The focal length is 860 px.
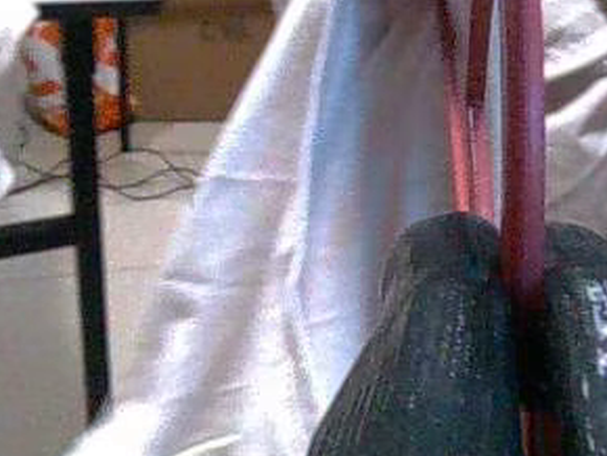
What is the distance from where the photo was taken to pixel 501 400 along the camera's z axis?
2.61 inches

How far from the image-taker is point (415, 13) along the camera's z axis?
0.568 feet

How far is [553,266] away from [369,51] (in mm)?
105

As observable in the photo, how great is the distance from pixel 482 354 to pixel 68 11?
2.225 feet

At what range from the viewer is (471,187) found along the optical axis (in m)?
0.138

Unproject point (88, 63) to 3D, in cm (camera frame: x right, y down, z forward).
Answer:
(-18.1, -14.3, 76.2)

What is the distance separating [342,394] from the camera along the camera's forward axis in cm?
7.4

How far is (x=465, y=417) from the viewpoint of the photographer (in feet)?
0.209

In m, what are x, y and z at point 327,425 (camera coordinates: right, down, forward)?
(0.002, 0.016, 0.072)

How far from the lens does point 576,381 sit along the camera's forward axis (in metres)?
0.065

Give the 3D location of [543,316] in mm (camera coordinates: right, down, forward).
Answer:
(22, 8, 75)

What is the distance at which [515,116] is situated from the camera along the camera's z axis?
0.078m

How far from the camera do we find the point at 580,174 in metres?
0.715

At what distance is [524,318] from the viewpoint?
0.076 meters

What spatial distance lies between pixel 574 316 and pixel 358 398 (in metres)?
0.019
